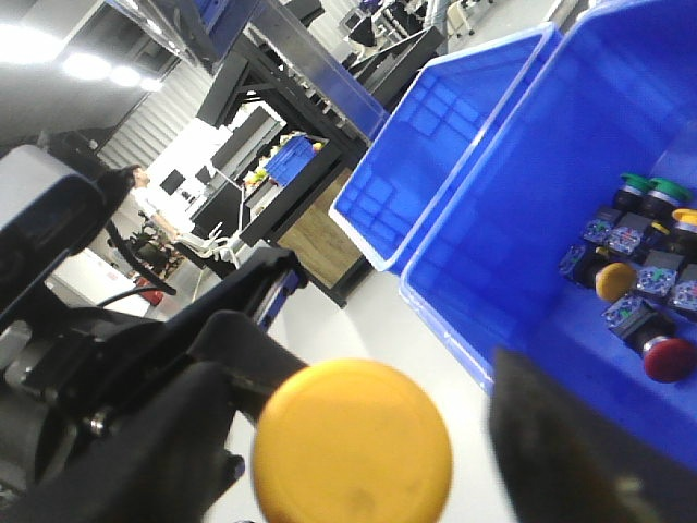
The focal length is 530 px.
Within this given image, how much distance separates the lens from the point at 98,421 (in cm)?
15.2

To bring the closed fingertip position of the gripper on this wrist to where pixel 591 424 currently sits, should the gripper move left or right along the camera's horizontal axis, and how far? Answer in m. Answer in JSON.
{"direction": "right", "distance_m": 0.035}

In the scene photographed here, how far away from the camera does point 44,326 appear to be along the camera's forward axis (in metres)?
0.18

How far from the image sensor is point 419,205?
99.2cm

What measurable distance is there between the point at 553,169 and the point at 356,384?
1.612 feet

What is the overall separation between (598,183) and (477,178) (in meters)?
0.13

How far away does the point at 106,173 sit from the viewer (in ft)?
0.56

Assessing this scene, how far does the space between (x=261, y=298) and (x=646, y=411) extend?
0.36 meters

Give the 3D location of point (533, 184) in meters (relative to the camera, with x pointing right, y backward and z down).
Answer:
(0.189, -0.541, -0.065)

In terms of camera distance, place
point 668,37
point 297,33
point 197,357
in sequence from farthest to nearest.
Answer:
1. point 297,33
2. point 668,37
3. point 197,357

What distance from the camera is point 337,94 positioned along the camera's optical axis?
3.184 feet

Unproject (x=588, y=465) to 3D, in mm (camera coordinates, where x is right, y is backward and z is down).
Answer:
(33, -73, 29)

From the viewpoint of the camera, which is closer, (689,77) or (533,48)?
(689,77)

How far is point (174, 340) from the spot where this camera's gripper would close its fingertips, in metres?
0.09

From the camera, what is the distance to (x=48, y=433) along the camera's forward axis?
0.15 metres

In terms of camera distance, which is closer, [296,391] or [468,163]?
[296,391]

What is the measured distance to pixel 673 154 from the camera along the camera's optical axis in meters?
0.55

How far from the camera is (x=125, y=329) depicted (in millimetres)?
172

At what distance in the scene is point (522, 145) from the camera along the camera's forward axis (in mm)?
530

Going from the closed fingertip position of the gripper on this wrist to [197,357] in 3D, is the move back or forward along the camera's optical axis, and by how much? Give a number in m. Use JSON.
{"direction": "forward", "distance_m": 0.049}

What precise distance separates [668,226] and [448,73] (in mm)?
505

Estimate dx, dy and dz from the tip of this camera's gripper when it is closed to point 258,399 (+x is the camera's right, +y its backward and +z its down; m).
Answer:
(-0.028, -0.037, 0.011)

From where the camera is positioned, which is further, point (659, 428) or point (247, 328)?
point (659, 428)

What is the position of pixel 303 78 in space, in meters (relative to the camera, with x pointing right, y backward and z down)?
(-0.075, -0.961, -0.304)

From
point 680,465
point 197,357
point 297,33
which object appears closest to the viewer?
point 680,465

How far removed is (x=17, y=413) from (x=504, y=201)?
46.9 centimetres
